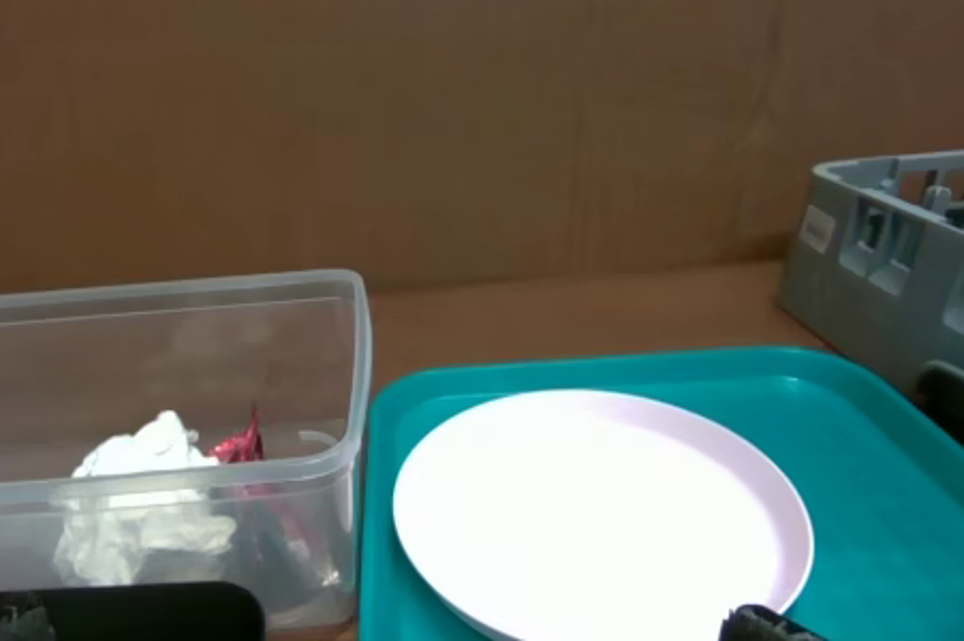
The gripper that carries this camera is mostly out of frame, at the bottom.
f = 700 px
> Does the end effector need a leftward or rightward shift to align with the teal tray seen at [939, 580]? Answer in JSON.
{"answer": "right"}
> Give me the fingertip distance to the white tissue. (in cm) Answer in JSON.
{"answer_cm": 18.5}
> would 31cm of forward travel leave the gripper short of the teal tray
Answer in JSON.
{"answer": false}
